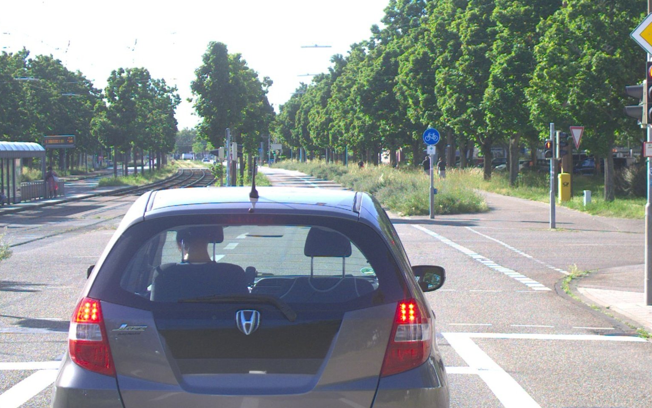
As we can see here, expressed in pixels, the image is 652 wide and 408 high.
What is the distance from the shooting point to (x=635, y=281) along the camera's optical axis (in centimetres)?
2358

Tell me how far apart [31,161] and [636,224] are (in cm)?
3511

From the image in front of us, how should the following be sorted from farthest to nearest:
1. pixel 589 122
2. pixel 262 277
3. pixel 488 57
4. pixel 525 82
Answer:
pixel 488 57 > pixel 525 82 > pixel 589 122 > pixel 262 277

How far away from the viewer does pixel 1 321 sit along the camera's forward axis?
16.5m

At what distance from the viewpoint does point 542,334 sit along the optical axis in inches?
617

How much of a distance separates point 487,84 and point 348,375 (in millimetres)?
75042

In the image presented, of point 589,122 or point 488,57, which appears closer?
point 589,122

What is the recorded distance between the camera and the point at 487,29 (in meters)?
76.4

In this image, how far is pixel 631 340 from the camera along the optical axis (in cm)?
1522

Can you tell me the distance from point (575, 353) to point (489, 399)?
3.41 metres

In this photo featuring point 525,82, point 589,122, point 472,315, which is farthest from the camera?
point 525,82

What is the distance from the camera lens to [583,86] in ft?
181

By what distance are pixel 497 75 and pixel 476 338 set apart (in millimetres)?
61060

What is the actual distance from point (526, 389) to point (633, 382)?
3.71ft

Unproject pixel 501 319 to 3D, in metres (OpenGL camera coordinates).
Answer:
(2.10, -1.37, -17.30)

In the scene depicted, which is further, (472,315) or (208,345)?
(472,315)

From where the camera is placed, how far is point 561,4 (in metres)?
65.5

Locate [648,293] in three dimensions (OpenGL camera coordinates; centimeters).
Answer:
(464, -128, -2086)

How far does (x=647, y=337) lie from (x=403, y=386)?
10599mm

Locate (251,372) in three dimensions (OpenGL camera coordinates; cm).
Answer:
(-30, -67, -578)

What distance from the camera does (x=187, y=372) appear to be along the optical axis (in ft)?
18.8

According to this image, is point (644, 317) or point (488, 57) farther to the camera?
point (488, 57)

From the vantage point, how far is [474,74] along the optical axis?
77190 mm
